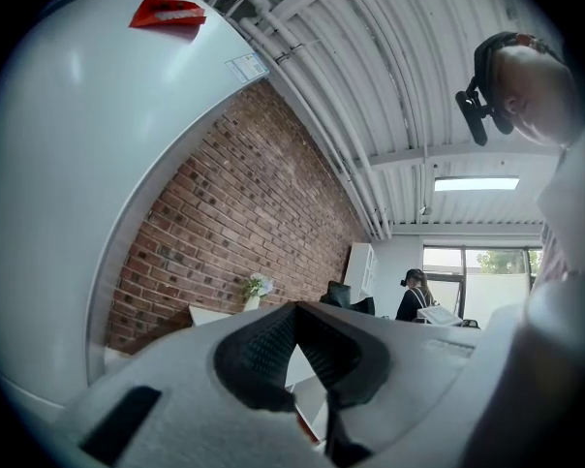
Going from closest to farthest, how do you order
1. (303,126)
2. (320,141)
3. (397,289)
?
(303,126) < (320,141) < (397,289)

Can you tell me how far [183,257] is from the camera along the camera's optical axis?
67.3 centimetres

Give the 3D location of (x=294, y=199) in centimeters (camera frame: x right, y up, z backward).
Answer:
(2.2, 31.5, -129.3)

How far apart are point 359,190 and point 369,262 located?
1080 millimetres

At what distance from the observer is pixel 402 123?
1.21 meters

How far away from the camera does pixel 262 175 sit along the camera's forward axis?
103.4 centimetres

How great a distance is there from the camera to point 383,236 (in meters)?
2.87

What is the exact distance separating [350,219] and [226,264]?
6.388 feet

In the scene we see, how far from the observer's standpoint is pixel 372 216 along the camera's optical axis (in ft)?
7.72

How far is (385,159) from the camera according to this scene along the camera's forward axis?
1613 millimetres

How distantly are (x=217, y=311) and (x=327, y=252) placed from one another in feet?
4.31

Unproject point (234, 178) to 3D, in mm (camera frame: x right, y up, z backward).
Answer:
(-375, 358, -878)

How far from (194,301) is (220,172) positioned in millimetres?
778

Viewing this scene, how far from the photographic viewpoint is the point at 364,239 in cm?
281.1

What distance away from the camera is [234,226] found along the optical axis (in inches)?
35.21

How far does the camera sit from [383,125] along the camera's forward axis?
52.66 inches

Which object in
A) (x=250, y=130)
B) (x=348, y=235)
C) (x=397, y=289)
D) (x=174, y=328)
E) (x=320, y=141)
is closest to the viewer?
(x=174, y=328)

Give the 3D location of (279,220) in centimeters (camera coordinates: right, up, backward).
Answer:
(-10.5, 10.9, -116.6)

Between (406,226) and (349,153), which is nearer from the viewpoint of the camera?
(349,153)

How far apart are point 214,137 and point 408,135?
2.07 metres

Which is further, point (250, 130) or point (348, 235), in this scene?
point (348, 235)

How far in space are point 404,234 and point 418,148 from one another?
204.2 cm

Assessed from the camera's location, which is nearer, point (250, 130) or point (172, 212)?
point (172, 212)
